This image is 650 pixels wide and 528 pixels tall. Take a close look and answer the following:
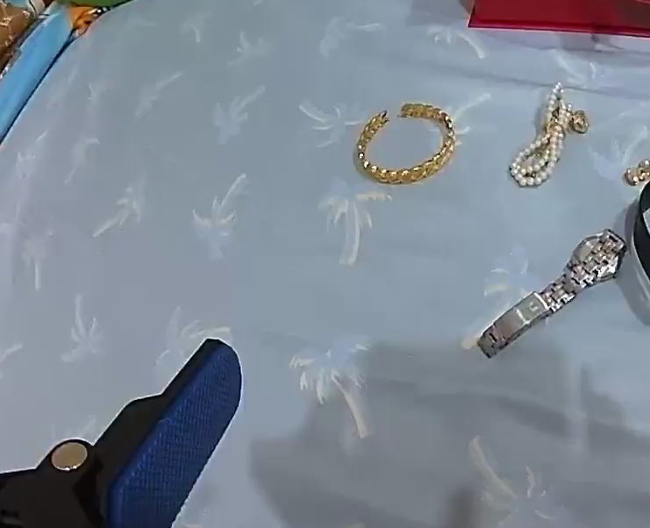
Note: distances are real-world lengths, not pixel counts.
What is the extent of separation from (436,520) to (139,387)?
0.174 m

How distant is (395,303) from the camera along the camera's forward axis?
0.876 feet

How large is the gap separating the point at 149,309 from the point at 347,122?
0.563ft

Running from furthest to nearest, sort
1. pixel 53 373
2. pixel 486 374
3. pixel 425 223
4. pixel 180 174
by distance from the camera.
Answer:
pixel 180 174 → pixel 53 373 → pixel 425 223 → pixel 486 374

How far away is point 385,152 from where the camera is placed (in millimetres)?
317

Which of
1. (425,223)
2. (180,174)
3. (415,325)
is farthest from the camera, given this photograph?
(180,174)

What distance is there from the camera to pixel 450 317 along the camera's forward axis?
0.254 meters

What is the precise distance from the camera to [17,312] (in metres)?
0.356

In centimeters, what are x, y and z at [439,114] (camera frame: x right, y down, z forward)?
(6.8, -9.1, 31.4)

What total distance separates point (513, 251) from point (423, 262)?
0.152 ft

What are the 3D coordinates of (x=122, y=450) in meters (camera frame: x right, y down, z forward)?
(-0.036, 0.032, 0.084)

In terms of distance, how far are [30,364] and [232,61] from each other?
28.0 cm

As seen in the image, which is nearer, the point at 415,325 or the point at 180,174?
the point at 415,325

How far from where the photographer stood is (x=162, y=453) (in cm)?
8.9

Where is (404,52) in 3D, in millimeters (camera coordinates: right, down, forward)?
(53, -149, 358)

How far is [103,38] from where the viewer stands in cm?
52.5

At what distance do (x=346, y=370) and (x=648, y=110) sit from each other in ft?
0.753

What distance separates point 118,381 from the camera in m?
0.298

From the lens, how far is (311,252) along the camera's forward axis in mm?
298

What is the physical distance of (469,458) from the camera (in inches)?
8.62

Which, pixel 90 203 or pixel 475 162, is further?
pixel 90 203

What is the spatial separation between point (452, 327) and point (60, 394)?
242 mm
